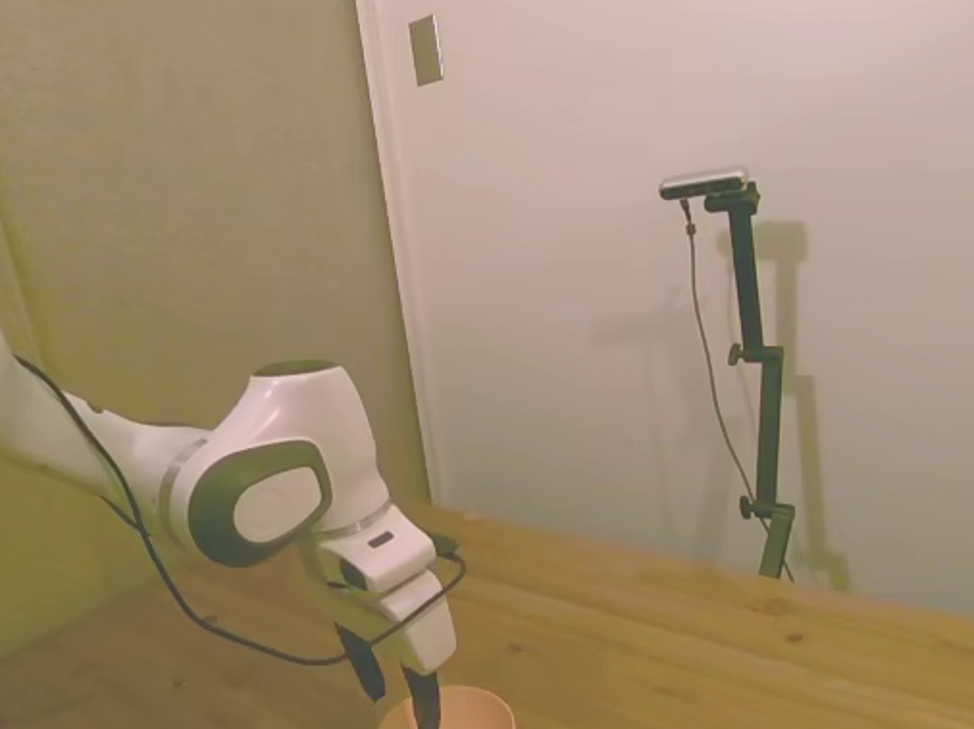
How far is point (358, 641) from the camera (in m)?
0.717
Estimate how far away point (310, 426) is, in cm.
57.3
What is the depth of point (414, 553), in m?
0.592
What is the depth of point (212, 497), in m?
0.516
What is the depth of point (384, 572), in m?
0.576
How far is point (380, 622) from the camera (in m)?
0.626
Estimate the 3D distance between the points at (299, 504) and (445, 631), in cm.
15.9
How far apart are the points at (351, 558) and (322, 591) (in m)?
0.134
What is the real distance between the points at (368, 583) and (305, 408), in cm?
14.3
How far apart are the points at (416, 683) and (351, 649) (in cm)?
10.8
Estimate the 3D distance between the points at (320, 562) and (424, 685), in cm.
14.4
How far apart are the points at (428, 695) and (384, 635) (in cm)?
7.3
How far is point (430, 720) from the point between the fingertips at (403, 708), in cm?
5.2
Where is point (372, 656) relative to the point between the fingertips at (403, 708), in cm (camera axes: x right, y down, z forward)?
-3.1, -4.2, 2.0
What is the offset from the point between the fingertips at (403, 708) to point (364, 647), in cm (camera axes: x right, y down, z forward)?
-3.8, -5.4, 1.4
